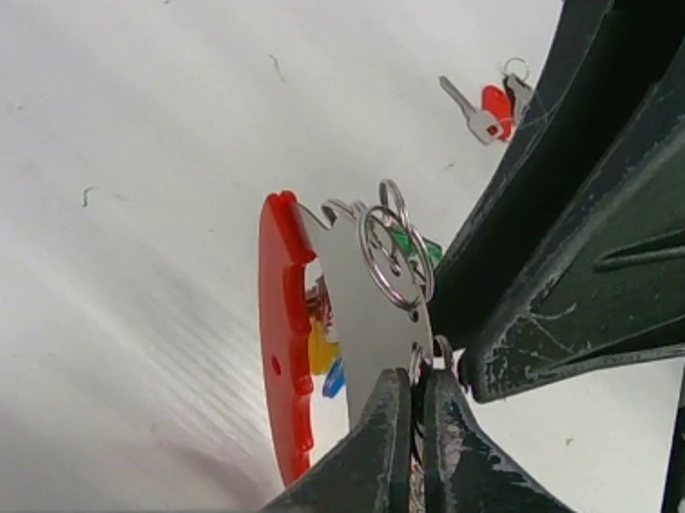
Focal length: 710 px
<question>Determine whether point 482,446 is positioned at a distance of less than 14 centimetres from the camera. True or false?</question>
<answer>True.</answer>
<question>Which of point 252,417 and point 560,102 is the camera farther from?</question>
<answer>That would be point 252,417.</answer>
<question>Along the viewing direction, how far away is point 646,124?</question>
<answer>13 centimetres.</answer>
